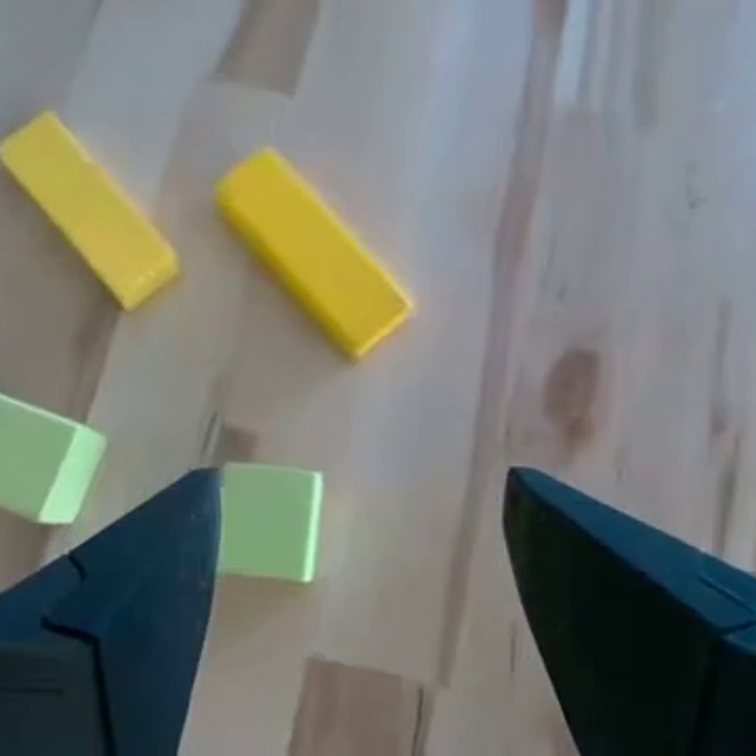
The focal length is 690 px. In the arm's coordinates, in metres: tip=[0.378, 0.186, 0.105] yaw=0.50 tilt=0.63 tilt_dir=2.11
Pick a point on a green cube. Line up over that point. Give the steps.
Green cube: pixel (271, 523)
Going straight down, the gripper lands at: (348, 535)
Error right in the image: about -0.022 m
Error up in the image: about 0.002 m
Image right, in the arm's axes = (cos(yaw), sin(yaw)) = (cos(0.50), sin(0.50)) = (0.878, 0.479)
Image up, in the arm's axes = (-sin(yaw), cos(yaw)) = (-0.479, 0.878)
Move = error right * image right + error up * image up = -0.022 * (0.878, 0.479) + 0.002 * (-0.479, 0.878) = (-0.020, -0.009) m
Goal = tip + move = (0.378, 0.186) + (-0.020, -0.009) = (0.358, 0.177) m
Distance to move = sqrt((-0.020)^2 + (-0.009)^2) = 0.022 m
Lined up to begin with (within 0.02 m)? 0.022 >= 0.02, so no
